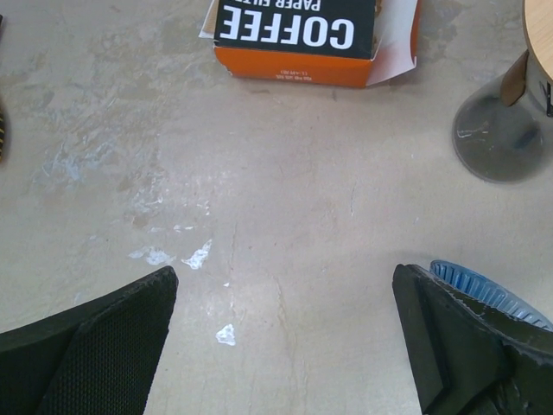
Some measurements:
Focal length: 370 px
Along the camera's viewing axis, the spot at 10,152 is 14.5in out.
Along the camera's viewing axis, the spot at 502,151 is 11.3in out.
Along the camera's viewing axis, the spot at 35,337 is 3.2in out.
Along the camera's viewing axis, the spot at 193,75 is 14.3in out.
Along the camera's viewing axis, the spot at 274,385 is 11.9in out.
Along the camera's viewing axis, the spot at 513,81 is 9.2in out.
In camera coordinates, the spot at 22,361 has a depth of 2.7in.
